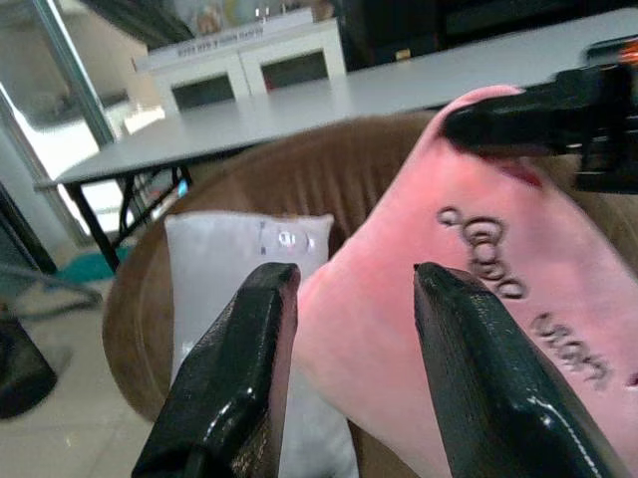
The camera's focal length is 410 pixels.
Input: Along the viewing direction, how far away is the surface at x=440, y=239, in m? Roughly is fine.
Output: 0.25 m
Input: If you measured from the camera, how much farther would the surface at x=450, y=201 be than the surface at x=286, y=351, in m? Roughly is fine.
Output: 0.16 m
Input: Farther one, the surface at x=607, y=134 or the surface at x=276, y=296?
Output: the surface at x=607, y=134
Input: Estimate how far from the lens the surface at x=543, y=359 is. (Unit: m) Roughly is fine.
Output: 0.06 m
Input: What depth would a depth sensor at the camera report for the surface at x=206, y=16, in m? Roughly is fine.
Output: 1.51 m
Input: Estimate the distance that separates the surface at x=286, y=351 and the surface at x=276, y=296. (Unit: m) Roughly is fine.
Output: 0.01 m
